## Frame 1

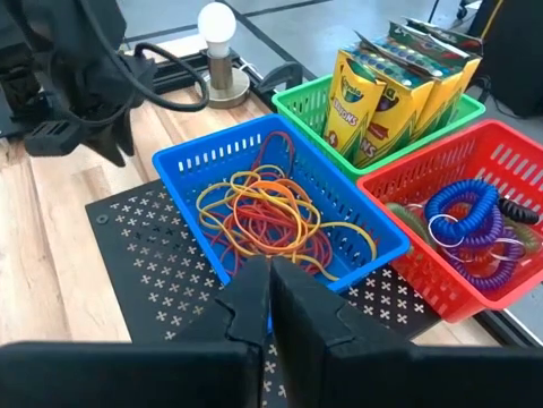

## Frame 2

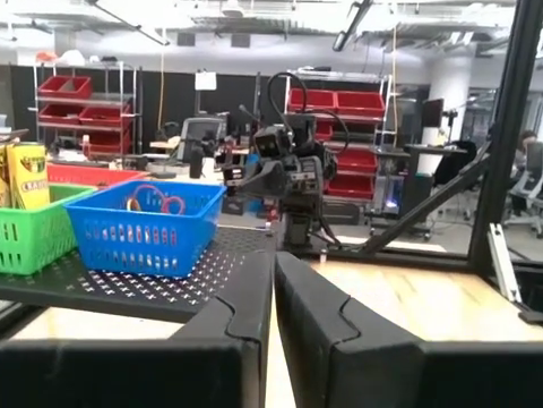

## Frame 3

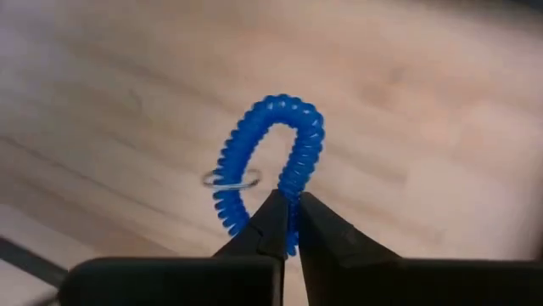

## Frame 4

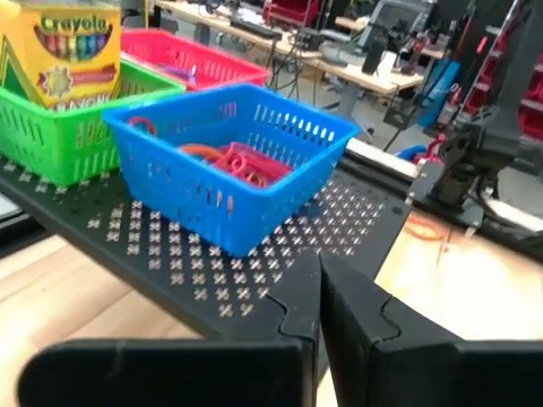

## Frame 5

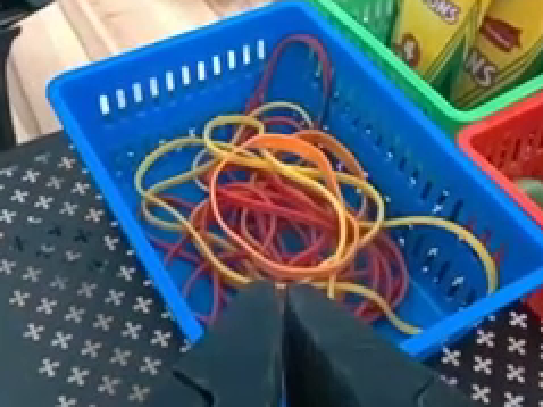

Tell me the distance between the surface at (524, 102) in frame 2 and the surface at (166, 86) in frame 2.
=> 435 cm
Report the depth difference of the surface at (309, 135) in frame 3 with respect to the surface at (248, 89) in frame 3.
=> -10 cm
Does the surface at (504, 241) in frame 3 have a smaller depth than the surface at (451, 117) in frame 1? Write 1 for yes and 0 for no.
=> 1
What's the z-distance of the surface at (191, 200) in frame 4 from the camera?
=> 21 cm
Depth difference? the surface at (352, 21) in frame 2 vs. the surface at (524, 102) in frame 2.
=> 373 cm
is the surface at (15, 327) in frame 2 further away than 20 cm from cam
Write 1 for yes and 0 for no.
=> 1
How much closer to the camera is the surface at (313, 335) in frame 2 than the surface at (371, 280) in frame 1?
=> 20 cm
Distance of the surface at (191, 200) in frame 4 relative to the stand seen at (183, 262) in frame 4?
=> 3 cm
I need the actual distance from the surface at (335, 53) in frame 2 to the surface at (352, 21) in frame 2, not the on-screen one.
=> 42 cm
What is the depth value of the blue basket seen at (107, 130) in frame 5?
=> 29 cm
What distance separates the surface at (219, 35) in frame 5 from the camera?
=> 29 cm
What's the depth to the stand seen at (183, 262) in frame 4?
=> 21 cm
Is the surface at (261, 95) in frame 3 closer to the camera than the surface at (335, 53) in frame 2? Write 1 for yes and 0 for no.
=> 1
